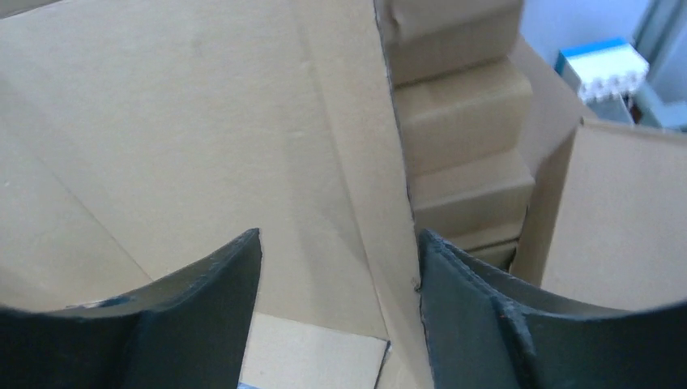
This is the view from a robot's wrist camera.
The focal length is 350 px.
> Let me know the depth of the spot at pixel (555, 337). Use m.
0.051 m
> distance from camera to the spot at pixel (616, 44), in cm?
39.2 cm
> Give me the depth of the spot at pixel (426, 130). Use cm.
20.1 cm
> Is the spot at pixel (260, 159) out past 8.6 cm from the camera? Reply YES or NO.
YES
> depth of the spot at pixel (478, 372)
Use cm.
8.0 cm
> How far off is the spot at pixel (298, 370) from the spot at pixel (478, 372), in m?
0.243 m
